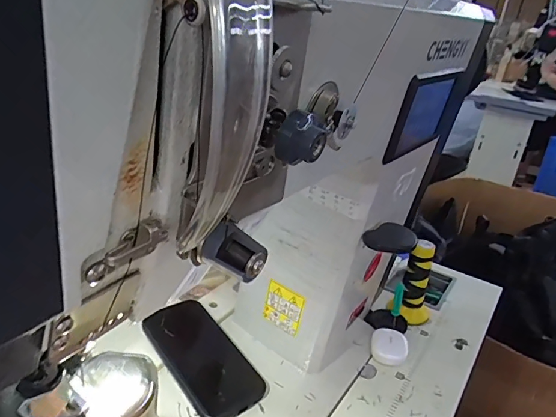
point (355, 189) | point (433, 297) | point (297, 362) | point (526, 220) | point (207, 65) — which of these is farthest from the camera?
point (526, 220)

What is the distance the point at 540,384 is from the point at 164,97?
0.766 metres

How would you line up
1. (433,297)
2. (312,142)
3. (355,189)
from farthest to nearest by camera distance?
(433,297) > (355,189) > (312,142)

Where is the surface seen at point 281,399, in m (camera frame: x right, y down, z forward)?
(0.003, 0.218, 0.487)

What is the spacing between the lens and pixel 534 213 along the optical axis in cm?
139.0

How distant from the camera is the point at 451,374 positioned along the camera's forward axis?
54.6 centimetres

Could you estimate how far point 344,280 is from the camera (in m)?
0.460

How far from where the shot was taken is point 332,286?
46.6 cm

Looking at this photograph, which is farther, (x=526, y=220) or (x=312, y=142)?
(x=526, y=220)

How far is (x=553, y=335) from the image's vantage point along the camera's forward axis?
0.724 metres

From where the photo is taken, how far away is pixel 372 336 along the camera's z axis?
587mm

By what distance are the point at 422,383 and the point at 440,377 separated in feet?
0.093

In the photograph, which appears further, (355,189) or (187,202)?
(355,189)

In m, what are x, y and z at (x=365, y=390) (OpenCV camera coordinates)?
(0.106, 0.220, 0.515)

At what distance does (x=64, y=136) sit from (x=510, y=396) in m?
0.821

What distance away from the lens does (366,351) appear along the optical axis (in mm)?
570

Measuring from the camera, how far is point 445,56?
38.8 centimetres

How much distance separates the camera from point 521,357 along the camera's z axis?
26.58 inches

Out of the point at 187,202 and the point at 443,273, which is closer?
the point at 187,202

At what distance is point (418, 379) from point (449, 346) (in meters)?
0.091

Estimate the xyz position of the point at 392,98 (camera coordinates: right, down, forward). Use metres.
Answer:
(0.168, -0.162, 0.627)

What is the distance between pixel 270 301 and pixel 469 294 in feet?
1.258

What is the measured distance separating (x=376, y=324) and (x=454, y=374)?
114 millimetres
